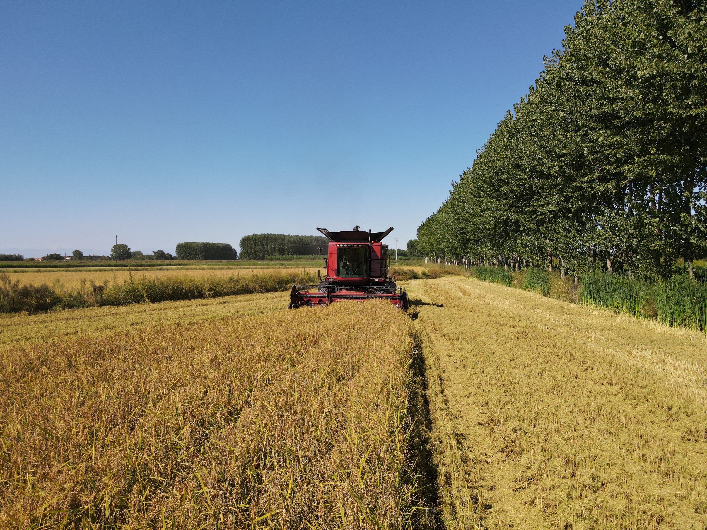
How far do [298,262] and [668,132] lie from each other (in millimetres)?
69118

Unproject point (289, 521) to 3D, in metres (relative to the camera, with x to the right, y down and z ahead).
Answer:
(-0.41, 1.64, 2.19)

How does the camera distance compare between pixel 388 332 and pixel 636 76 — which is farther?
pixel 636 76

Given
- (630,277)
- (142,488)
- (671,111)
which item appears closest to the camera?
(142,488)

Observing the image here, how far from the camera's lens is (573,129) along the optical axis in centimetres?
1559

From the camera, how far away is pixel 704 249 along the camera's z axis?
10.5 m

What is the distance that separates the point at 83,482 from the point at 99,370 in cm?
285

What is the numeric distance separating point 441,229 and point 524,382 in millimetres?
46698

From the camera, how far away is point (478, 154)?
36875 millimetres

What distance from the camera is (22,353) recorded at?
5.75 meters

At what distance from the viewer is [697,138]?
10.4 m

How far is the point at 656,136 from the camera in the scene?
435 inches

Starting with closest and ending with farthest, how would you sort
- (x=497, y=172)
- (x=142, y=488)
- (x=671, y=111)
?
(x=142, y=488), (x=671, y=111), (x=497, y=172)

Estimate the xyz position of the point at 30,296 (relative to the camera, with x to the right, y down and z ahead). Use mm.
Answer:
(-14128, 1381, 14992)

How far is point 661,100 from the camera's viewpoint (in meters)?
10.7

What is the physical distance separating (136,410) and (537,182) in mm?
21283

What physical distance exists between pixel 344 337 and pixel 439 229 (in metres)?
49.8

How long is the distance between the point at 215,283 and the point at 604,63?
23.3 meters

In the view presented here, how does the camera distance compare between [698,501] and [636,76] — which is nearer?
[698,501]

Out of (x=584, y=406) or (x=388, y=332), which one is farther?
(x=388, y=332)

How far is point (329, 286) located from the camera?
44.1 feet

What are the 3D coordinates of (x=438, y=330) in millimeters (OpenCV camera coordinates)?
(2702, 2077, 10922)

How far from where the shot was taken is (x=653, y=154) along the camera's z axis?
11711 mm
